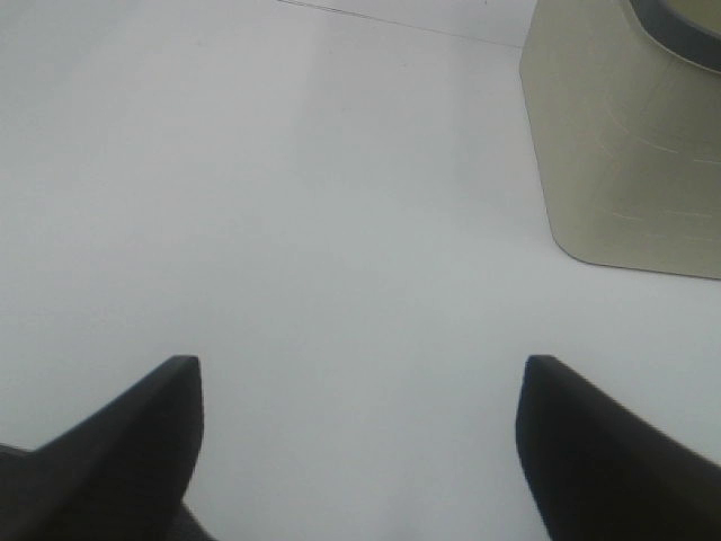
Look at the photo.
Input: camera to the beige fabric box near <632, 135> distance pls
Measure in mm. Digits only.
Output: 322
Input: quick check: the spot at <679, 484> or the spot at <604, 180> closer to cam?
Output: spot at <679, 484>
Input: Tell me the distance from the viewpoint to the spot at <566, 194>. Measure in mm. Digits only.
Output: 403
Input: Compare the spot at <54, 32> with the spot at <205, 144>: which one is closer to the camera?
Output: spot at <205, 144>
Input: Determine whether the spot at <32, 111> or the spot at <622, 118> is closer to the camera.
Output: spot at <622, 118>
